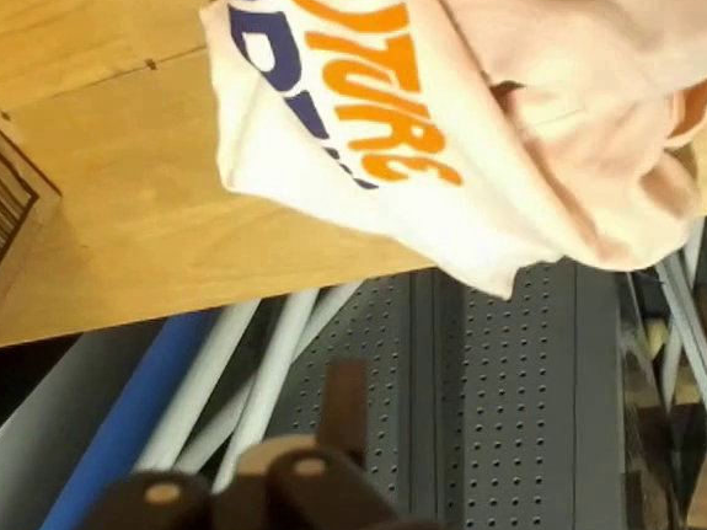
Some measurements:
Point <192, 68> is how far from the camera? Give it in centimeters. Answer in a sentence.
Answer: The depth of point <192, 68> is 40.2 cm.
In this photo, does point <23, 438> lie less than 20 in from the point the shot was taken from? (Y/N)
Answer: N
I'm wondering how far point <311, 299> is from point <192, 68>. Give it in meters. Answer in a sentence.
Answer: The distance of point <192, 68> from point <311, 299> is about 0.751 m.
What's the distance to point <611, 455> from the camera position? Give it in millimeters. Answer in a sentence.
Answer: In camera coordinates, point <611, 455> has a depth of 1033 mm.
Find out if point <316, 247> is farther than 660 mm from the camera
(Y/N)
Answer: N
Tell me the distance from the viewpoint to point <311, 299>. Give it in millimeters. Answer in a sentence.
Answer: From the lens, point <311, 299> is about 1141 mm away.
